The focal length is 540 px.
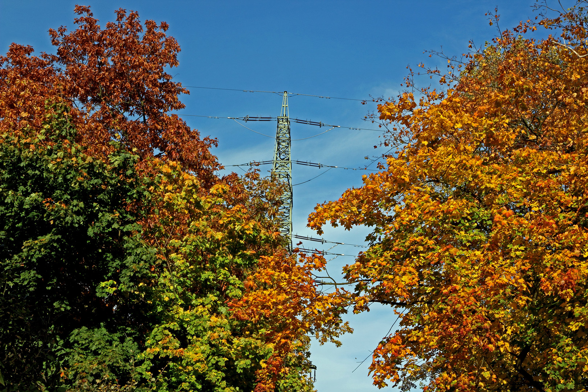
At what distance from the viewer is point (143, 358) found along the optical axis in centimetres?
1700

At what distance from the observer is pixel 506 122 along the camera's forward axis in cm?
1541

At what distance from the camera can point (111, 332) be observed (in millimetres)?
17266

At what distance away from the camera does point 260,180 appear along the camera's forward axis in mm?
25734

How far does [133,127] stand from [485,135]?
1540 cm

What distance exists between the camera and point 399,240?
14258 millimetres

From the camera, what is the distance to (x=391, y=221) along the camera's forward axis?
50.5 ft

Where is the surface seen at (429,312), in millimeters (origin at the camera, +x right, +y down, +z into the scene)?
(3243, 2790, 12977)

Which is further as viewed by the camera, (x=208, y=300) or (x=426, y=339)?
(x=208, y=300)

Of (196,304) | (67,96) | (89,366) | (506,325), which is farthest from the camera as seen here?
(67,96)

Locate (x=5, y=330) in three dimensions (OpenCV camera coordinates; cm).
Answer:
(-472, 220, 884)

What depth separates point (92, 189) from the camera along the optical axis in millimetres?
17609

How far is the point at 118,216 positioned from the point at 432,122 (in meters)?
10.4

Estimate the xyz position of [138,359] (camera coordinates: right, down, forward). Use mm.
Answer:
(-4871, 5133, 16984)

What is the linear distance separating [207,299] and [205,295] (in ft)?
3.93

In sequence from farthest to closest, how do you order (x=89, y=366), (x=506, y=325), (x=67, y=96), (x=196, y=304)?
(x=67, y=96) > (x=196, y=304) > (x=89, y=366) > (x=506, y=325)

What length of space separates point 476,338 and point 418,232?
3286 mm

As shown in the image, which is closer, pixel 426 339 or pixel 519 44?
pixel 426 339

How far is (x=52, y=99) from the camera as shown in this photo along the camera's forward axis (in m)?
18.9

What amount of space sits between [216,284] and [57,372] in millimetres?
11187

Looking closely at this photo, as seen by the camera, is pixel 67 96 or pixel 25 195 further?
pixel 67 96

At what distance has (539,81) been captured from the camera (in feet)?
55.7

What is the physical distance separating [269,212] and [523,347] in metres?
13.5
